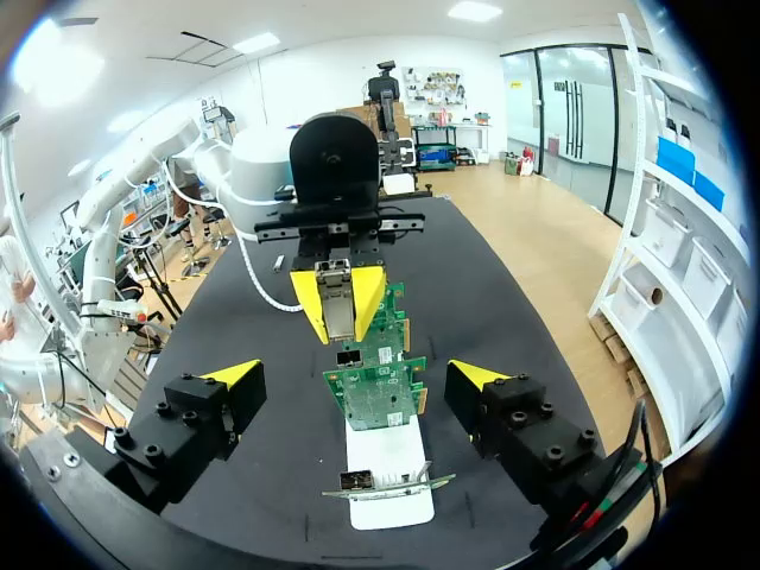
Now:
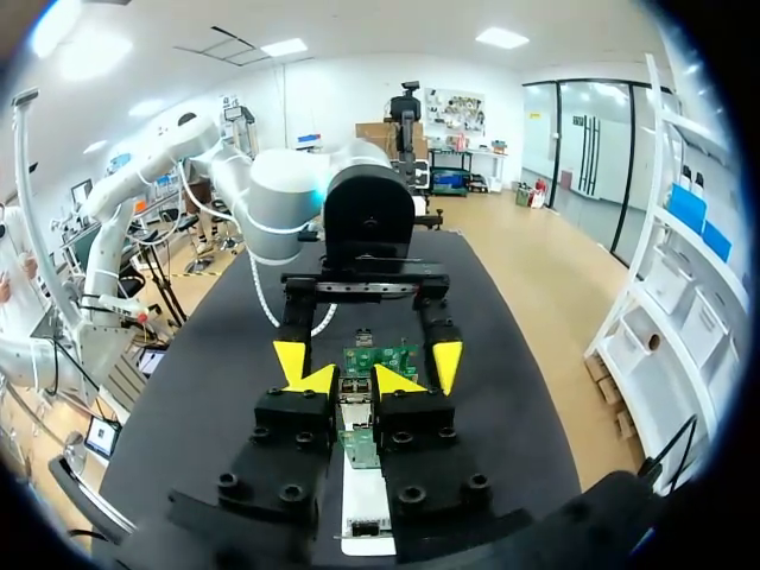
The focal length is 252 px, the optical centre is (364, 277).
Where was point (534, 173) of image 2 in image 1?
[521, 142]
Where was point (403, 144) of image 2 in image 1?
[384, 123]
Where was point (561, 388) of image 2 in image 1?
[568, 350]
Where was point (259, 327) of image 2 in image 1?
[253, 306]
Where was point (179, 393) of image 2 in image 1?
hidden
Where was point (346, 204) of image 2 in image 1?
[309, 148]
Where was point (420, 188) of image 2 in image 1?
[407, 166]
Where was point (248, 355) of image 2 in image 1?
[244, 334]
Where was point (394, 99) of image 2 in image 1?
[371, 80]
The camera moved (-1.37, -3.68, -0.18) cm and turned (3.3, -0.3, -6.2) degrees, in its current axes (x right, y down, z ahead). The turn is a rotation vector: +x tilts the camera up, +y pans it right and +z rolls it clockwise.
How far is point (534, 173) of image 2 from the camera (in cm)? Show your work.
Match in image 1: (521, 142)
Lens distortion: too large to triangulate
Depth: about 339.2 cm
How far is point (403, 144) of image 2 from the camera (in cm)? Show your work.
Match in image 1: (384, 123)
Lens distortion: too large to triangulate
Depth: about 208.0 cm
